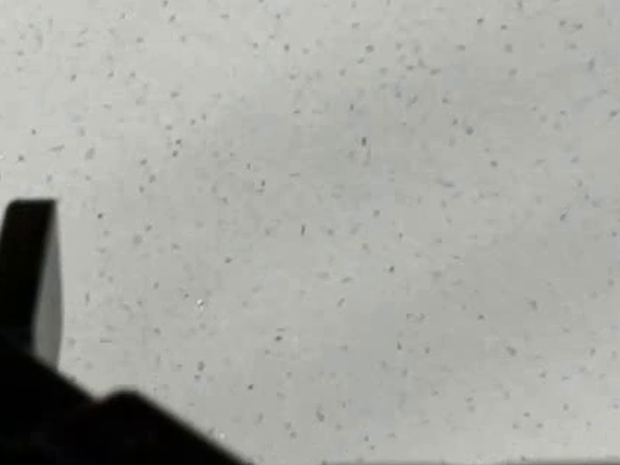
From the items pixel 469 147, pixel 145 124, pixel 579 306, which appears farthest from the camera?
pixel 579 306

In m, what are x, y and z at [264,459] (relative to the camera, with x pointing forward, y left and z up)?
(0.431, 0.019, -0.087)

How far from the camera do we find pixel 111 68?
1.216ft

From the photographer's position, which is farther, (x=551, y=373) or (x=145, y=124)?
(x=551, y=373)

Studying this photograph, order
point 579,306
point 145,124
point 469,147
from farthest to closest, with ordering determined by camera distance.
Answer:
point 579,306, point 469,147, point 145,124

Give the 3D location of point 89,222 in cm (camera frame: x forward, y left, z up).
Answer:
(38.4, 8.0, 0.3)

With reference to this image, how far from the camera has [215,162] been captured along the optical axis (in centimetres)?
39.2

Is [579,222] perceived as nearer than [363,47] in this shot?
No

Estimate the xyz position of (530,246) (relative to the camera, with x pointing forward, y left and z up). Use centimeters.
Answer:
(43.8, -8.4, -0.4)

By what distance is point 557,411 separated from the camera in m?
0.46

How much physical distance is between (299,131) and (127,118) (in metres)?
0.06

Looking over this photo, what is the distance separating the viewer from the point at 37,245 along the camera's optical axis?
0.453 feet

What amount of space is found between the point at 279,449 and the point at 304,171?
0.11 m

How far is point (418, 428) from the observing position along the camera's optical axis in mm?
447

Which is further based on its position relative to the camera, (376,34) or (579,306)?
(579,306)

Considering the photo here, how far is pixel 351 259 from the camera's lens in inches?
16.46

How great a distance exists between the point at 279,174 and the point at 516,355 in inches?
4.90

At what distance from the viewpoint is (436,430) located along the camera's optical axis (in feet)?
1.47

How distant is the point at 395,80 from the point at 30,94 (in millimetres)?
134

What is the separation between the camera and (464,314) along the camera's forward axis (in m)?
0.44

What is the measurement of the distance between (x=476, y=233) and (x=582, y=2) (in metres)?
0.10

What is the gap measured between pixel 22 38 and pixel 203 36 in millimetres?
64

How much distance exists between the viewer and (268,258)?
0.41m
